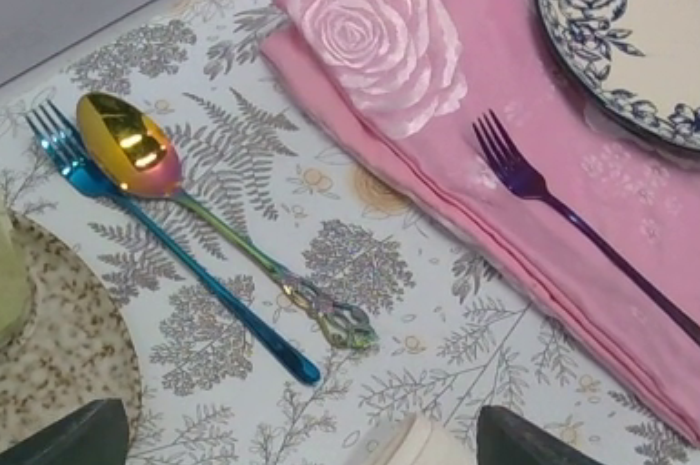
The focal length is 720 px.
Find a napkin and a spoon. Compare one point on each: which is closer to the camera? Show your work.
Napkin: pixel (411, 37), depth: about 44.3 cm
Spoon: pixel (131, 149), depth: about 37.7 cm
Depths: 37.7 < 44.3
Closer to the camera: spoon
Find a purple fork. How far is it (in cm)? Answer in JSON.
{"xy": [511, 168], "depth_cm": 43.2}
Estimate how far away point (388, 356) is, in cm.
38.2
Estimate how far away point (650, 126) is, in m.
0.443
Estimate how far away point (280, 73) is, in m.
0.432
